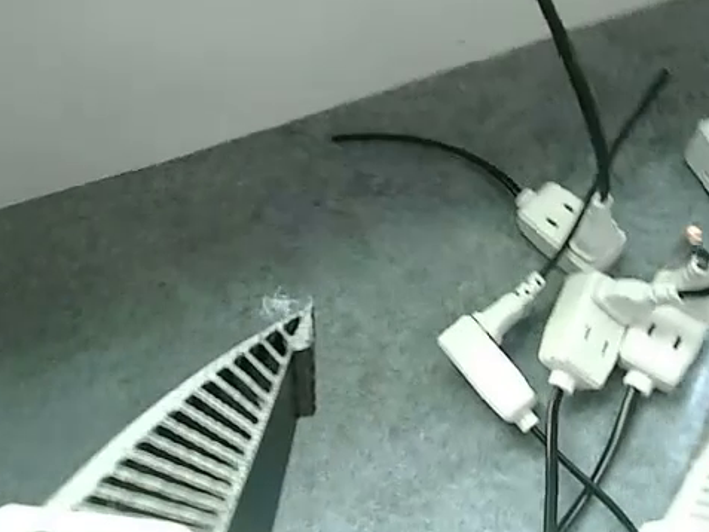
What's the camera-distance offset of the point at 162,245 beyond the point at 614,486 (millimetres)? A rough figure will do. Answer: About 103 mm
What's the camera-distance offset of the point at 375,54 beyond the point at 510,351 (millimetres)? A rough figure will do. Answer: About 53 mm
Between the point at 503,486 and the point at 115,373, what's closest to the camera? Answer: The point at 503,486
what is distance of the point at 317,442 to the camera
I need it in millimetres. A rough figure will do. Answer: About 342 mm
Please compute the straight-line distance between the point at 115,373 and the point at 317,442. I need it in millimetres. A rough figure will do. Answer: About 126 mm
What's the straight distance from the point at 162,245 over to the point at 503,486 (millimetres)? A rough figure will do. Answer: About 238 mm
